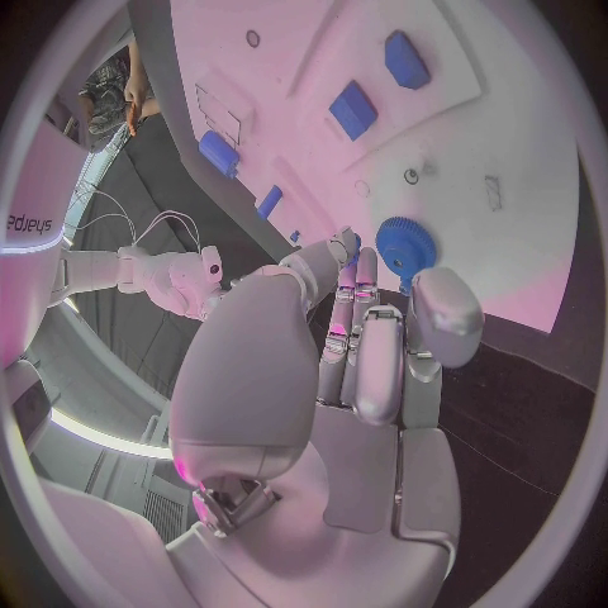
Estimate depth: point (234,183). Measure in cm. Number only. 32.4
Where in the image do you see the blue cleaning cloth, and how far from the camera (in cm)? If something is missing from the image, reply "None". None
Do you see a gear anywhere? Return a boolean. True
